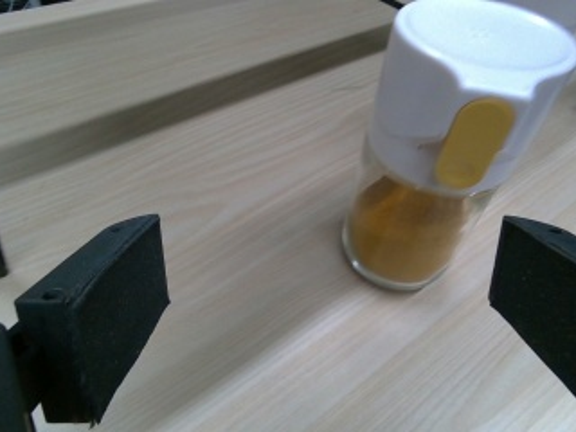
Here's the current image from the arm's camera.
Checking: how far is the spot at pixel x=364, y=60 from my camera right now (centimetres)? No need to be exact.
Depth: 35 cm.

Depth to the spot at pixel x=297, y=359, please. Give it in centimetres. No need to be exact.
About 16 cm from the camera.

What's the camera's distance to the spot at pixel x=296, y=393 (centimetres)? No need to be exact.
It's about 15 cm away.

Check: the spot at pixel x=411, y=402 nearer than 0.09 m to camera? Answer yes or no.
No

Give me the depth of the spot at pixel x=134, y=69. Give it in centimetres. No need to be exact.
32 cm or so.

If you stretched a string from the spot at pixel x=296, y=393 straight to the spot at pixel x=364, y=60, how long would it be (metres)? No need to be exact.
Around 0.30 m.

